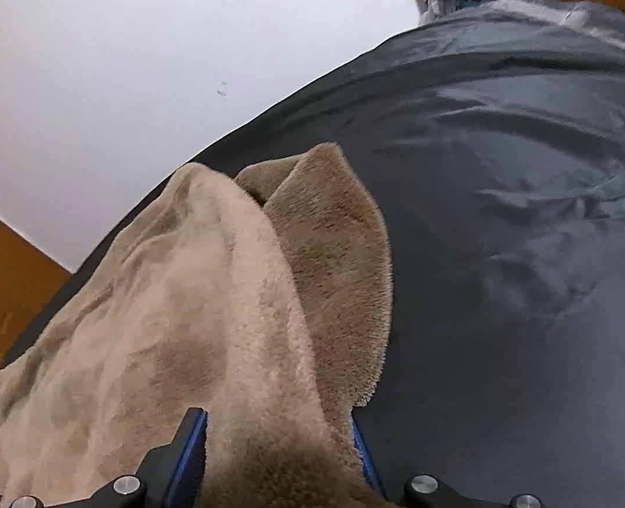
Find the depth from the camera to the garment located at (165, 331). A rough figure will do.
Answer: 15 centimeters
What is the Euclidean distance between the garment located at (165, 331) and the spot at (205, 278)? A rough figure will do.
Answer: 3 centimeters
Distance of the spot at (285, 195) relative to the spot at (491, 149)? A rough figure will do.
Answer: 12 centimeters
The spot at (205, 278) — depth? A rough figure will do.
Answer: 17 centimeters
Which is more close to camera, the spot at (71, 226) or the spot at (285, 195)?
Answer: the spot at (285, 195)
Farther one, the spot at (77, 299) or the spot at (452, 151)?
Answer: the spot at (77, 299)
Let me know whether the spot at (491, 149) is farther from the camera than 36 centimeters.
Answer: no
